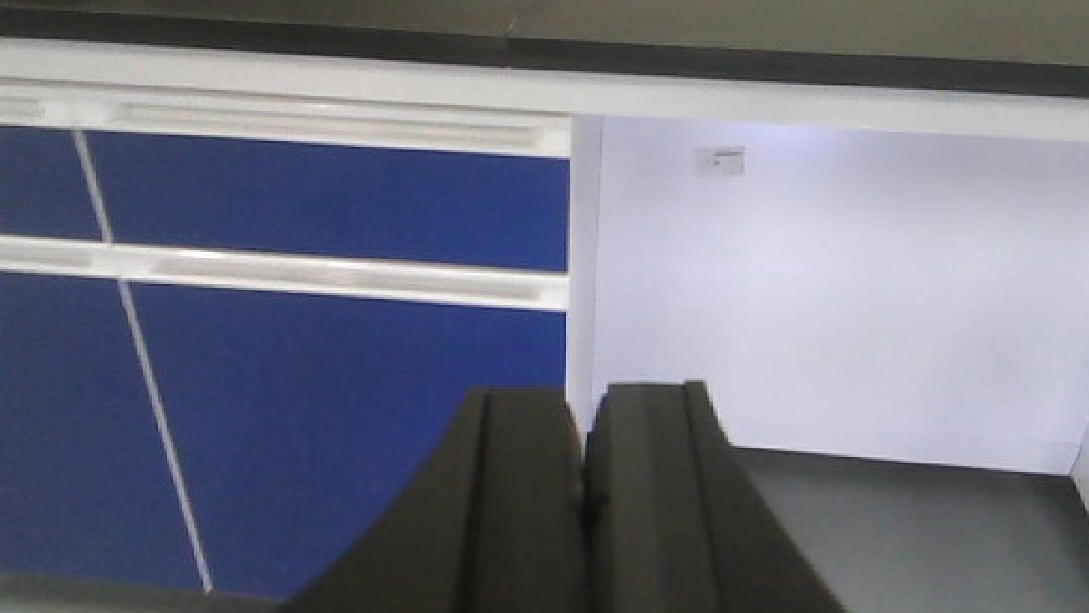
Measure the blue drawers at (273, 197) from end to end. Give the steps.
Real size ≈ 38.2 cm
Edge pixels: (101, 187), (564, 215)
Size in pixels = √((564 − 101)² + (215 − 187)²) = 464 px
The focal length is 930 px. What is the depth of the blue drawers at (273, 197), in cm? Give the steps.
Distance from the camera = focal length × real size ÷ size in pixels = 930 × 38.2 ÷ 464 = 76.6 cm
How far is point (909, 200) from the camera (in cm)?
104.9
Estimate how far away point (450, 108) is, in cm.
69.8
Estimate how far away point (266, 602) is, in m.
1.115
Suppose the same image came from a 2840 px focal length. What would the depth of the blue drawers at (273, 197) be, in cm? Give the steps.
Distance from the camera = focal length × real size ÷ size in pixels = 2840 × 38.2 ÷ 464 = 233.8 cm
